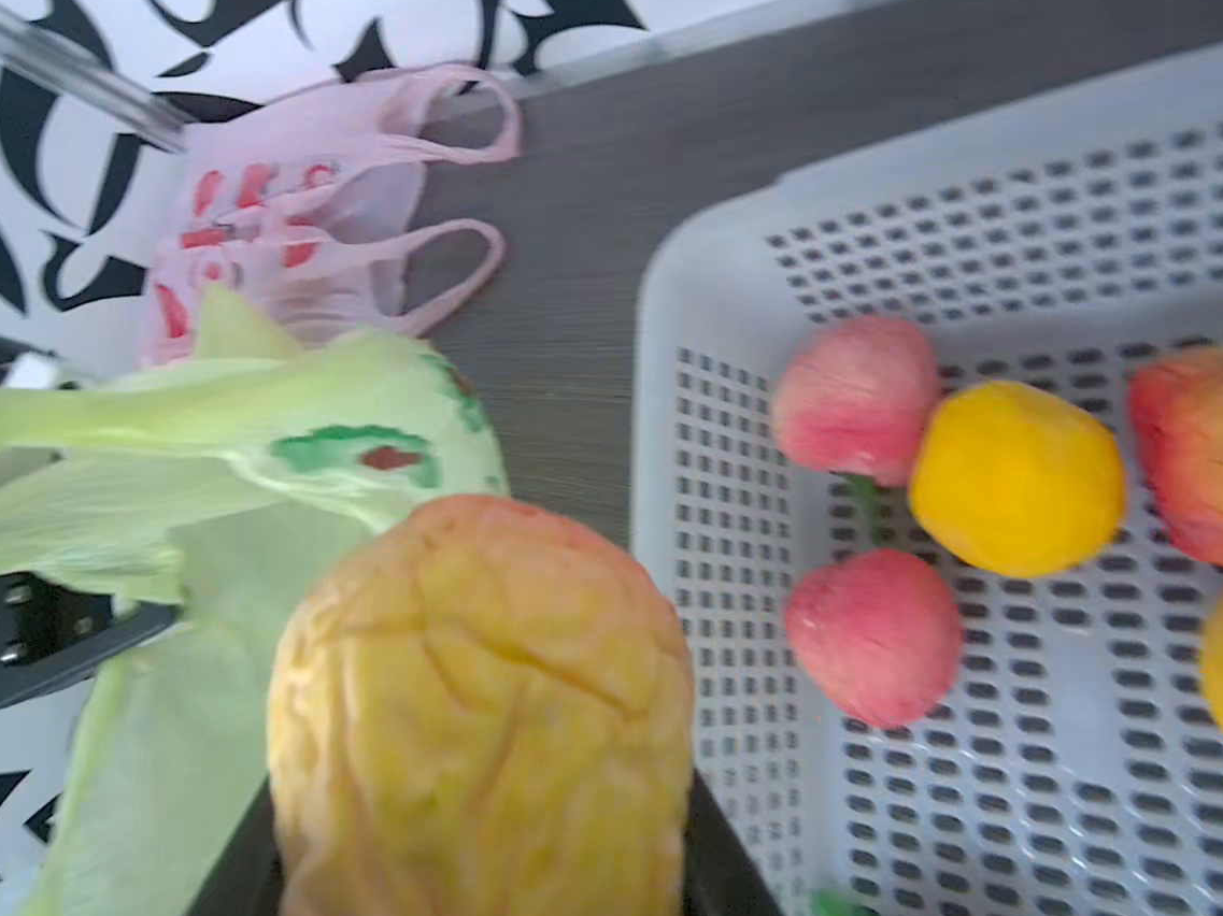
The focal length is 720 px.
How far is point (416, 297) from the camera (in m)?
0.56
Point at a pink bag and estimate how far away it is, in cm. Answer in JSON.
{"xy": [298, 195], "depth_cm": 63.8}
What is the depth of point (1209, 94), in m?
0.20
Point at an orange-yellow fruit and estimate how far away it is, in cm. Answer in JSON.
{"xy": [477, 705], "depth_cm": 7.6}
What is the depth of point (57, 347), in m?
0.73
